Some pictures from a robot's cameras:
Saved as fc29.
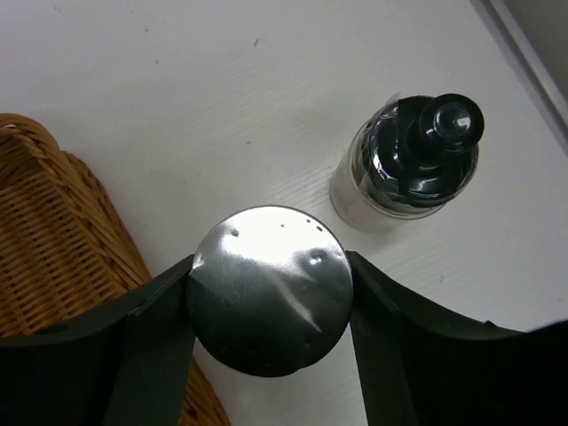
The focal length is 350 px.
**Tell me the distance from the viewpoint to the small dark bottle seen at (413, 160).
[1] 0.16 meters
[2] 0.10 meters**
1

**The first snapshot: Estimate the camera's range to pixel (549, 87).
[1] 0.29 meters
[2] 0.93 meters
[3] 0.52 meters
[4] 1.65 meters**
1

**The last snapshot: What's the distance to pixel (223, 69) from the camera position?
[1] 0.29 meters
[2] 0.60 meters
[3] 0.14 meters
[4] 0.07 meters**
1

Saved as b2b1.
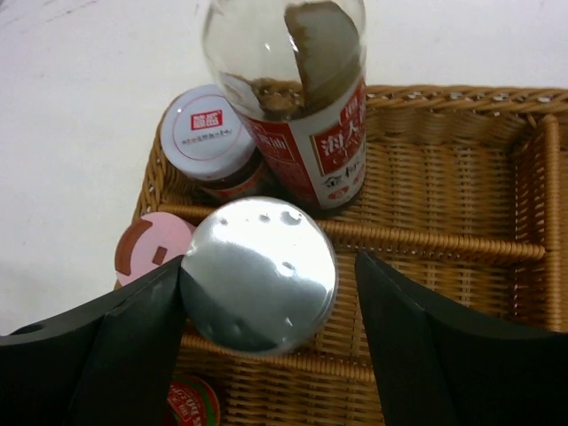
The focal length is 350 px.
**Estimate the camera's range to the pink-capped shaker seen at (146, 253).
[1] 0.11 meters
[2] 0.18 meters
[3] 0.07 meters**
2

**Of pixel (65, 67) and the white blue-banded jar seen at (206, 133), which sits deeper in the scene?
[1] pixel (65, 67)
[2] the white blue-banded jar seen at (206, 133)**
1

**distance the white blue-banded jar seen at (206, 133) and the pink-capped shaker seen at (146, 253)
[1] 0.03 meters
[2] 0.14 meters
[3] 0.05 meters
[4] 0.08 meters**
4

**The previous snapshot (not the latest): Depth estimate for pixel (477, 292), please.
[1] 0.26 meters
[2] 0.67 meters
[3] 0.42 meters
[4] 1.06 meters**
1

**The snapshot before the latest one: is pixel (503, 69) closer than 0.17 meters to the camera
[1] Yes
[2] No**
2

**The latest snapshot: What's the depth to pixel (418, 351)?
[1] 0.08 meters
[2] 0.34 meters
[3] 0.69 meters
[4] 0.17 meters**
1

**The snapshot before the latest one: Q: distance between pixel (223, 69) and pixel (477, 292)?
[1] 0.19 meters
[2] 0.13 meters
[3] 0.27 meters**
3

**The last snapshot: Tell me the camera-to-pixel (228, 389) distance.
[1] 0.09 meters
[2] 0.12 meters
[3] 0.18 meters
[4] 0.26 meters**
4

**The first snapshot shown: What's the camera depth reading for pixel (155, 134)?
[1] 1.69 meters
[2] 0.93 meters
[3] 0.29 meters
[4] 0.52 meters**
3

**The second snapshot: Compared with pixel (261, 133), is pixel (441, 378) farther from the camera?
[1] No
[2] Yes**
1

